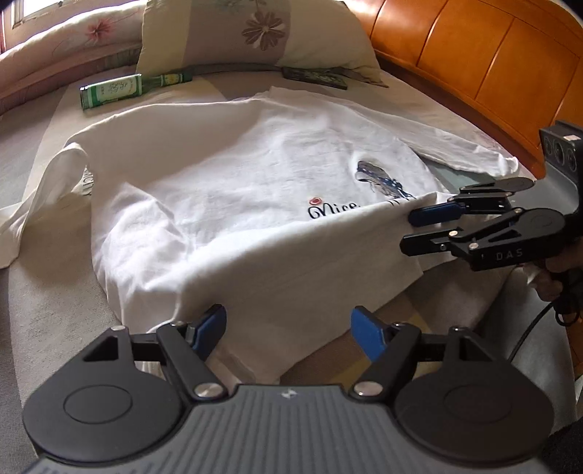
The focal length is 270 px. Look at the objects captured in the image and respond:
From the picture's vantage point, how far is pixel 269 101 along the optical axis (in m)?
0.407

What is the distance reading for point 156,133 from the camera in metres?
0.283

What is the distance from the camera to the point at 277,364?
16.3cm

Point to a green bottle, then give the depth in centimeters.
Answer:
(116, 89), 38.5 centimeters

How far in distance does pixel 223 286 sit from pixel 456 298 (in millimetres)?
229

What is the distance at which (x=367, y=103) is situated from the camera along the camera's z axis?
54.4 cm

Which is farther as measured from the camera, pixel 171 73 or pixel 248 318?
pixel 171 73

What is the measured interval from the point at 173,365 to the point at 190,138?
31.8 centimetres

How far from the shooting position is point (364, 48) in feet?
2.000

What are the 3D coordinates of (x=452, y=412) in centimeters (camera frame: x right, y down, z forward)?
(3.8, 3.9, 4.6)

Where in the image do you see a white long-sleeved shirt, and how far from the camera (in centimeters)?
(254, 175), 29.7 centimeters

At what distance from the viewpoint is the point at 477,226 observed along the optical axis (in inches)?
6.77

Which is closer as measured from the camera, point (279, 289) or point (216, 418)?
point (216, 418)

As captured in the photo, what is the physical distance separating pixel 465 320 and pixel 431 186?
0.205m

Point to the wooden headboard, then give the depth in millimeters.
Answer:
[473, 61], 580 millimeters

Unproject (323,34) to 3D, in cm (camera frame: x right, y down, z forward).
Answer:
(9.0, -55.2, 54.6)

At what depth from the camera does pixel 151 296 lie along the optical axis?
0.469 ft

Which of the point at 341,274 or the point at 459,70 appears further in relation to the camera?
the point at 459,70

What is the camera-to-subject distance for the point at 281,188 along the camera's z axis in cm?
28.6

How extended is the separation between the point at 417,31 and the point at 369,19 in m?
0.258
